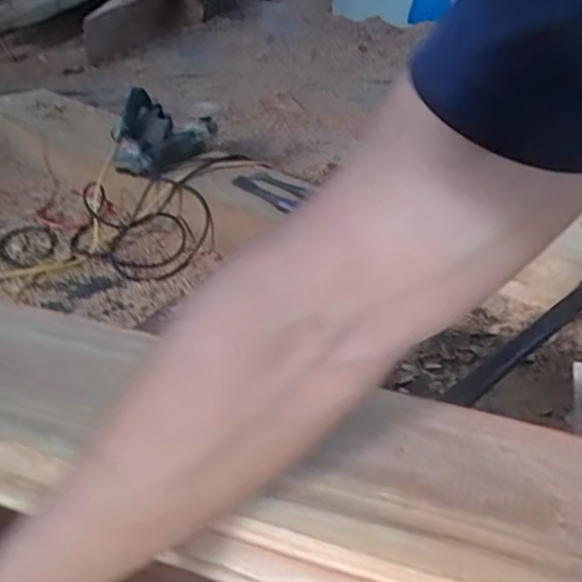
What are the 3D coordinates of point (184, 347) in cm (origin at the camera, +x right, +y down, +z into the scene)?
(-4.4, 2.4, 25.1)

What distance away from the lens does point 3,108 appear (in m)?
1.769

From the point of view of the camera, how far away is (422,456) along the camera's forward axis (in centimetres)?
50.7

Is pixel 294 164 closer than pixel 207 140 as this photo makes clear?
No

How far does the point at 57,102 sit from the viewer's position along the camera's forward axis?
1795 millimetres

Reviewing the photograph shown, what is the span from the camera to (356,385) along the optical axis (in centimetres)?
26.1

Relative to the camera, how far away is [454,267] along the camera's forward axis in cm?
21.1

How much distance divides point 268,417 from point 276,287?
6.0 centimetres

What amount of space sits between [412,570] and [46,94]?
1778 mm

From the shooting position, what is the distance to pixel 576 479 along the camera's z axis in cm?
49.3

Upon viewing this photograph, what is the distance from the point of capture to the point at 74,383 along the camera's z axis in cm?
57.0

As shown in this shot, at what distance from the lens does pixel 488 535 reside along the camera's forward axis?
451 millimetres

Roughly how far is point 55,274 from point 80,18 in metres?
1.348

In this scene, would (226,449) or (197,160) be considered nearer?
(226,449)

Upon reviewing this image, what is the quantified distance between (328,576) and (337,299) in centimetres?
32.7

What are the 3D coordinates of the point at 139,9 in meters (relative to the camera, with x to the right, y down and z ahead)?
(-0.663, -1.230, 2.620)

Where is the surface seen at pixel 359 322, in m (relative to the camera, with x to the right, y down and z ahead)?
(0.027, 0.013, 0.238)

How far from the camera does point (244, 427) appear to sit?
0.848 feet

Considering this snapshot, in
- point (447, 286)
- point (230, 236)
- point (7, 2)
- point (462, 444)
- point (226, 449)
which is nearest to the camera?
point (447, 286)

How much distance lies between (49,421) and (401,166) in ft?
1.448

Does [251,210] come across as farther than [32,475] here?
Yes

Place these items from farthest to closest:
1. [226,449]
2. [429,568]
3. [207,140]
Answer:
[207,140] → [429,568] → [226,449]

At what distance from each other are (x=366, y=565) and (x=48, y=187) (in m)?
1.529
